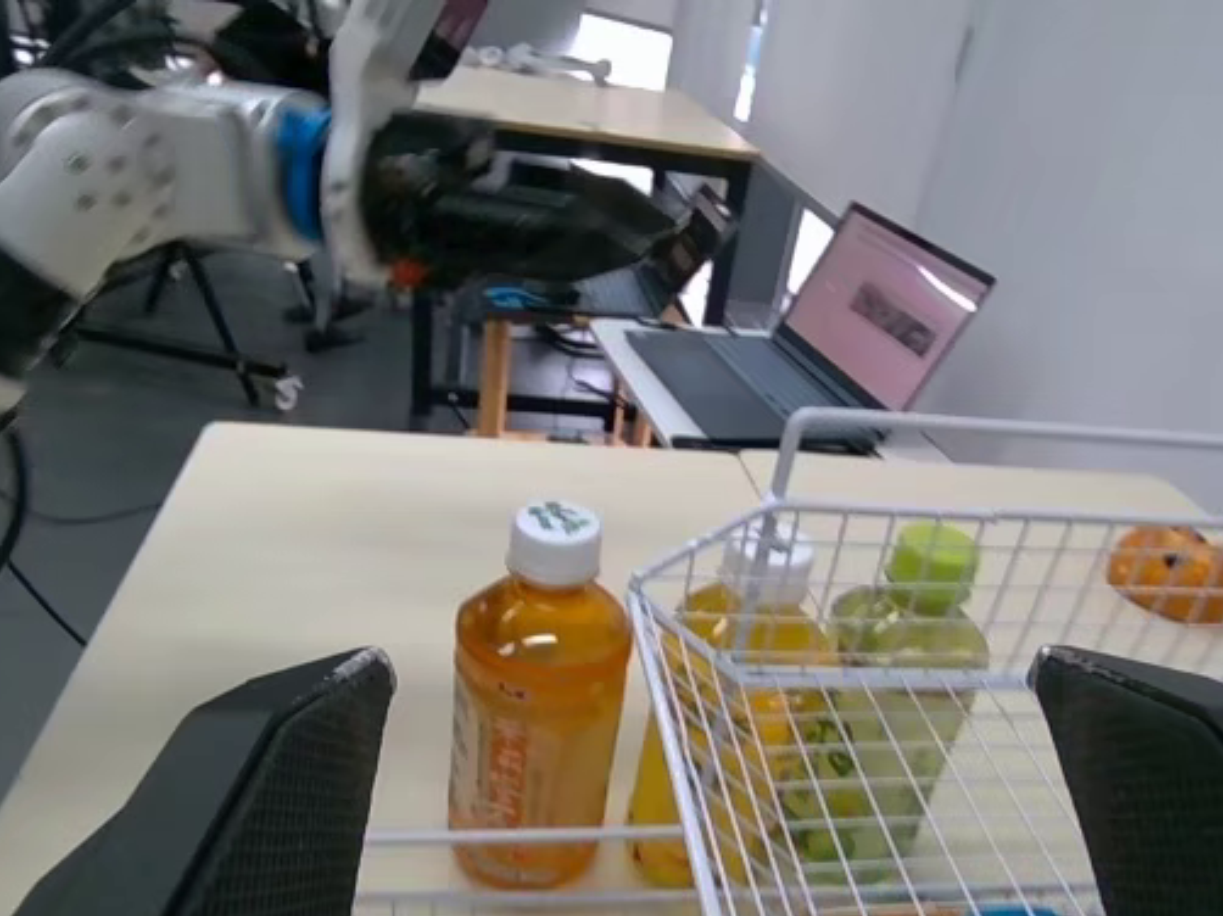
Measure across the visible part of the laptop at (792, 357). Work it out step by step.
Real size ~ 35.3 cm
Edges: (692, 417), (961, 258)
Size in the image = sqrt((961 - 692)**2 + (417 - 258)**2) = 312 px
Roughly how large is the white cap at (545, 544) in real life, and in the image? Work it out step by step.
Real size ~ 3.1 cm
Edges: (510, 544), (600, 544)
Size in the image = 600 - 510 = 90 px
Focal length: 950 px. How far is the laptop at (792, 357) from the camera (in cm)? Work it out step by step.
Distance from the camera = focal length * real size / size in the image = 950 * 35.3 / 312 = 107.5 cm
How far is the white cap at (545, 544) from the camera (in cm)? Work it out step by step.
Distance from the camera = focal length * real size / size in the image = 950 * 3.1 / 90 = 32.7 cm
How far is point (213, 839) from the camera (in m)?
0.063
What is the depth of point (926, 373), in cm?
100.9
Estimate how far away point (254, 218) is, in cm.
35.6
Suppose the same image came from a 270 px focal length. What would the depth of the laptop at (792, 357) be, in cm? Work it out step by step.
Distance from the camera = focal length * real size / size in the image = 270 * 35.3 / 312 = 30.5 cm
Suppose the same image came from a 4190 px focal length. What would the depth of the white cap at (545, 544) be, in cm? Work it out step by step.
Distance from the camera = focal length * real size / size in the image = 4190 * 3.1 / 90 = 144.3 cm
